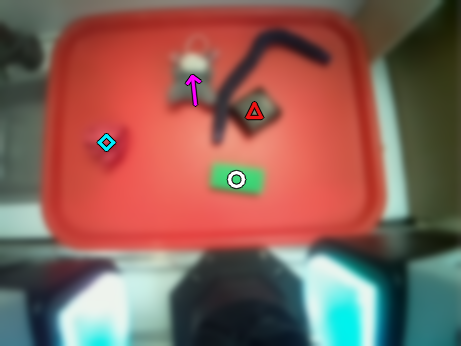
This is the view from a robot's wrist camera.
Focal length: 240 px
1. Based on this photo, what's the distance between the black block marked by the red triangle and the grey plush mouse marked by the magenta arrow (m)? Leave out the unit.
0.090
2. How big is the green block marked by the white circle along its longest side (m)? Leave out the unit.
0.069
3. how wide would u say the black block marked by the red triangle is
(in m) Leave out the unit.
0.047
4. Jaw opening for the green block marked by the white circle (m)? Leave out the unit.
0.034
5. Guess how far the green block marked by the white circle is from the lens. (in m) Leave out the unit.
0.305
